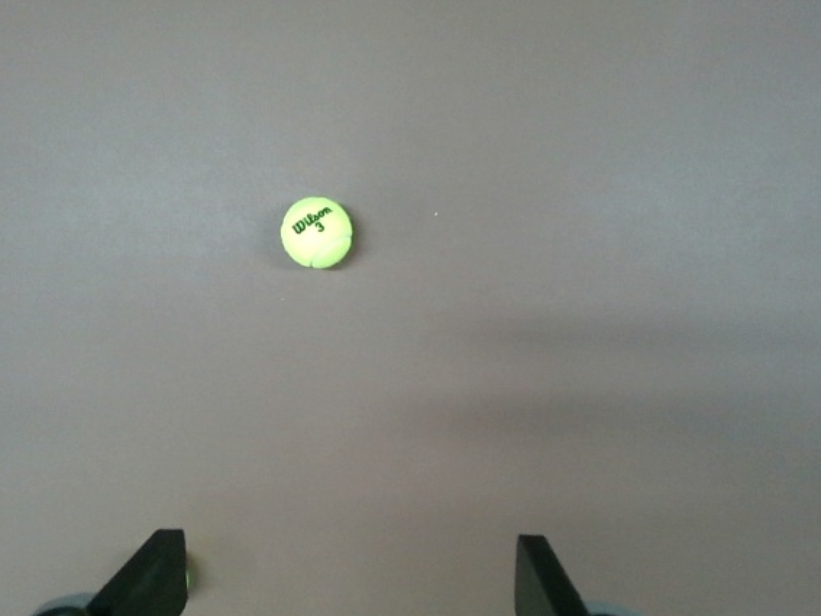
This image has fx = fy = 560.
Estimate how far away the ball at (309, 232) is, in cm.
53.6
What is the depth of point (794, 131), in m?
0.574
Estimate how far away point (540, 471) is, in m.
0.632
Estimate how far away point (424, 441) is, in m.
0.625
